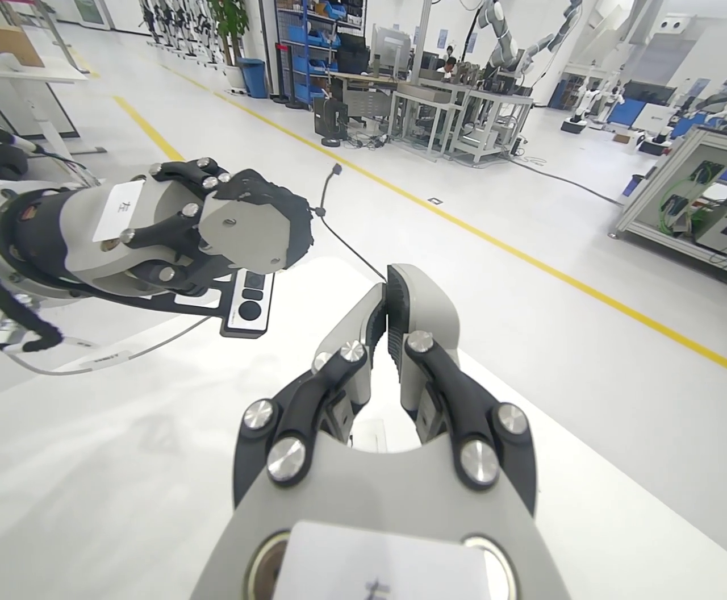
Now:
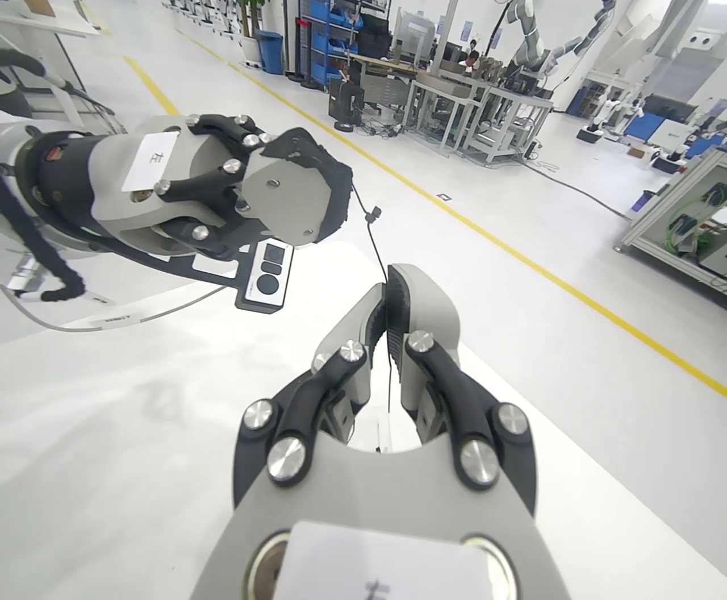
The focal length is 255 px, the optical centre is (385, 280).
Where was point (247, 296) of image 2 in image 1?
[230, 325]
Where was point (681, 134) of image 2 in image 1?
[663, 117]
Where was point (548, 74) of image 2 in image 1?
[525, 72]
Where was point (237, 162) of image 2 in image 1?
[195, 206]
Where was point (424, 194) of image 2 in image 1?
[415, 200]
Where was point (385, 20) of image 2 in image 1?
[362, 37]
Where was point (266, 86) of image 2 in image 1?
[252, 111]
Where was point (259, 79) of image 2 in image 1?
[245, 104]
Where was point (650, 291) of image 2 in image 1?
[650, 274]
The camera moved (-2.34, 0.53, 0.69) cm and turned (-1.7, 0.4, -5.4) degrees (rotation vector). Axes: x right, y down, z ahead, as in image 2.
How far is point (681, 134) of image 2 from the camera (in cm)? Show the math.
Same point in image 1: (663, 117)
Lens distortion: small
Without the rotation = (663, 117) rotated by (1.7, -0.4, 5.4) degrees = (679, 135)
Parallax in x = 679 - 681 = -2 px, too small to triangulate
Estimated depth ≈ 460.4 cm
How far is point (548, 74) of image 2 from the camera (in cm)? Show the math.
Same point in image 1: (525, 72)
Lens distortion: small
Without the rotation = (525, 72) rotated by (1.7, -0.4, 5.4) degrees = (546, 74)
Parallax in x = 546 - 548 = -2 px, too small to triangulate
Estimated depth ≈ 318.7 cm
